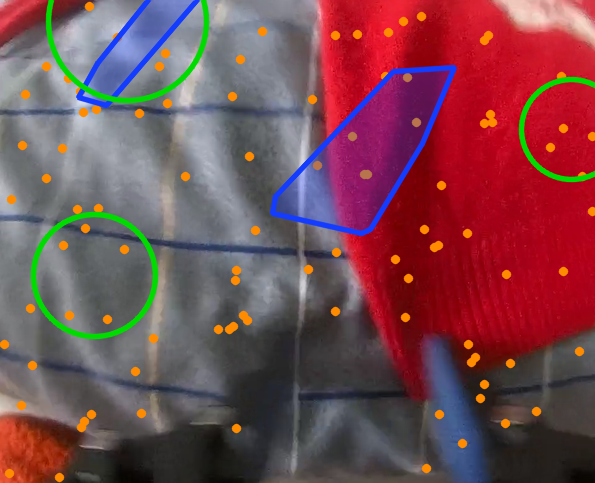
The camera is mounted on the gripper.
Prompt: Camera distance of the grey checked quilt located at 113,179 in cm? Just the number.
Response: 11.5

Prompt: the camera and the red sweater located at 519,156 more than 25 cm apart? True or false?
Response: false

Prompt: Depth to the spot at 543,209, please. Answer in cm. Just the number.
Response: 11.3

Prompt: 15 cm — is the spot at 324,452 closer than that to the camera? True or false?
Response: true

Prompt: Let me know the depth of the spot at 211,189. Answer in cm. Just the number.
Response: 11.5

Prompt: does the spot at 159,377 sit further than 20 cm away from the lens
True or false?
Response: false

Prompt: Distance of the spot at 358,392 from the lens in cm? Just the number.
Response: 10.7

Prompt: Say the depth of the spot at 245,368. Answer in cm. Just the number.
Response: 10.5

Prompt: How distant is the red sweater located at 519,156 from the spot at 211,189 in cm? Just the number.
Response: 10.8

